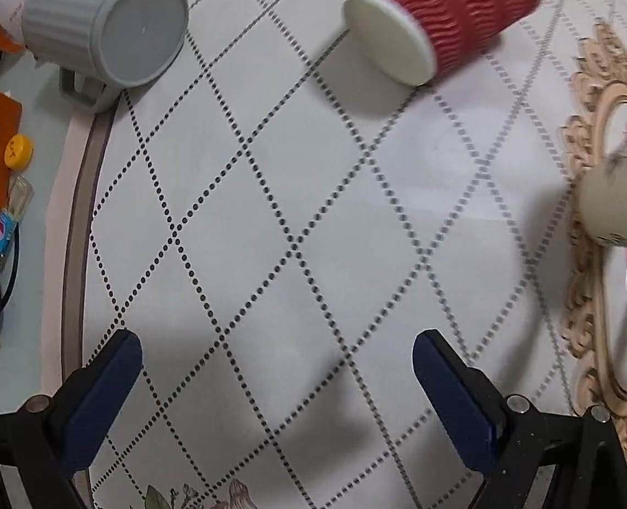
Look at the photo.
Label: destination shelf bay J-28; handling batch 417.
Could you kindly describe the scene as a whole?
A white covering with a dotted diamond pattern fills most of the view, and its centre is clear of objects. A grey mug and a red ribbed cup lie along the top, while an ornate frame and a pale rounded object are at the right. Two dark gripper fingers reach in from the bottom, and a few small items, including a yellow one, appear beyond the left edge of the covering.

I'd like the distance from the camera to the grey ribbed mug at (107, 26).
12.4 cm.

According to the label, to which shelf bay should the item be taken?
The item should be taken to shelf bay J-28.

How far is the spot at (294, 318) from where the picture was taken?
17.7 cm.

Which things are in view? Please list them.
In view are a grey mug, a red ribbed cup, an ornate gold-coloured frame, a pale rounded object, a small yellow item and two gripper fingers.

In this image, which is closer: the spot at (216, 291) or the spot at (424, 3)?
The spot at (424, 3).

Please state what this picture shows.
The picture shows a robot gripper's two open fingers above a white surface patterned with dotted diamonds, with a grey mug, a red ribbed cup and an ornate frame near the edges.

